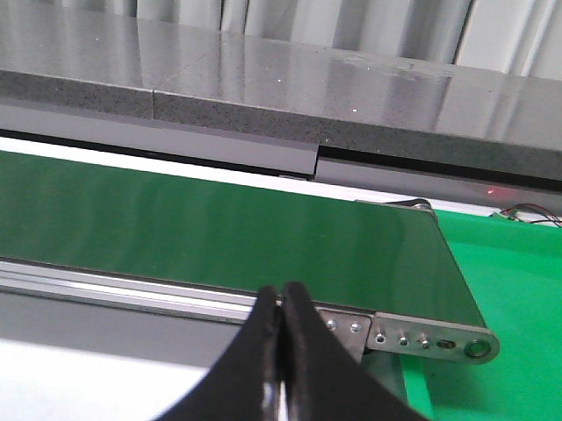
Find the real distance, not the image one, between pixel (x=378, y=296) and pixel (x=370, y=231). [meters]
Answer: About 0.08 meters
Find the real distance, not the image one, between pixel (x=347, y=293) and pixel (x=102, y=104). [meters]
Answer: About 0.43 meters
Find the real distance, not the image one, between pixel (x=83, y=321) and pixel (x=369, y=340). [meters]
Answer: About 0.21 meters
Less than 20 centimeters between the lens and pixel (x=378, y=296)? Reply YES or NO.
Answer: NO
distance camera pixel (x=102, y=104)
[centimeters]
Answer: About 57 centimeters
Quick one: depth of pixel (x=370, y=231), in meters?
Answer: About 0.36 meters
